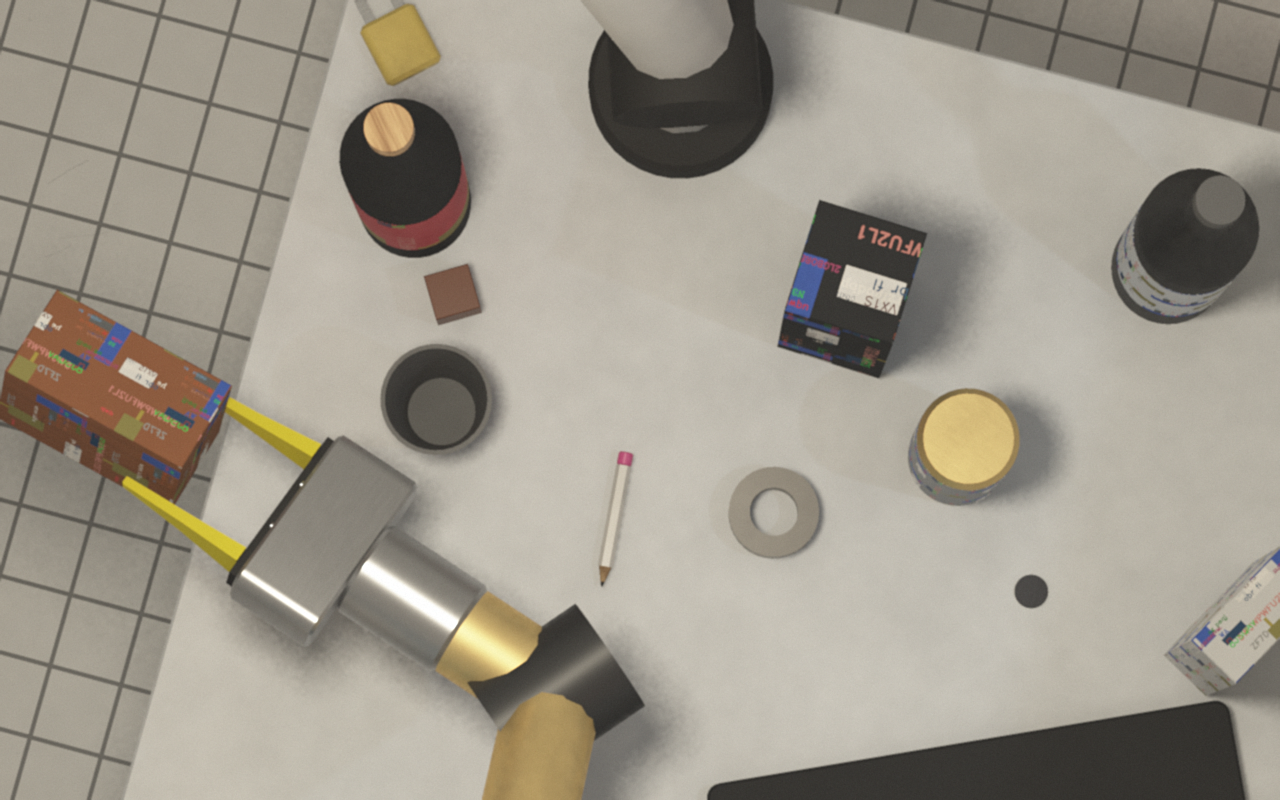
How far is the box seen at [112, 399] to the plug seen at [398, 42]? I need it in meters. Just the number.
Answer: 0.38
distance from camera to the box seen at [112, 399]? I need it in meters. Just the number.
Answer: 2.92
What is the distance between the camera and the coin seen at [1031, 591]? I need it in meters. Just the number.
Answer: 3.12
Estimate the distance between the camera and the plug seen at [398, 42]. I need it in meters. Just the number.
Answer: 3.16
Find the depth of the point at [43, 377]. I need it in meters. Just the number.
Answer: 2.91
